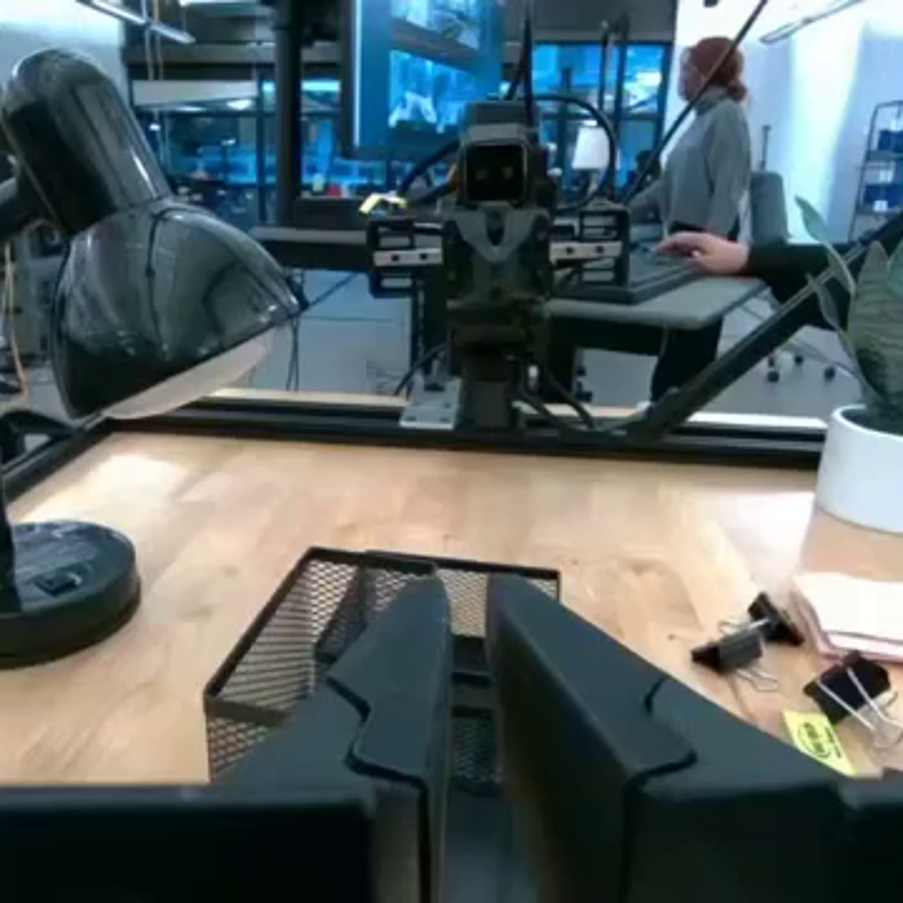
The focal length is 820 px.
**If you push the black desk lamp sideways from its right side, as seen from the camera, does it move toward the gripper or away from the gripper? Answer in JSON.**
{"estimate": "away from the gripper"}

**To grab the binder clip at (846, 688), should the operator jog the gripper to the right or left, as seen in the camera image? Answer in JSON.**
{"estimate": "right"}

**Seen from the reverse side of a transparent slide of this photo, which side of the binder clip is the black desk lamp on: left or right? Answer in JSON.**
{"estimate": "right"}

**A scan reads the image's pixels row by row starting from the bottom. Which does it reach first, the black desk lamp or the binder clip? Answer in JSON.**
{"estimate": "the binder clip"}

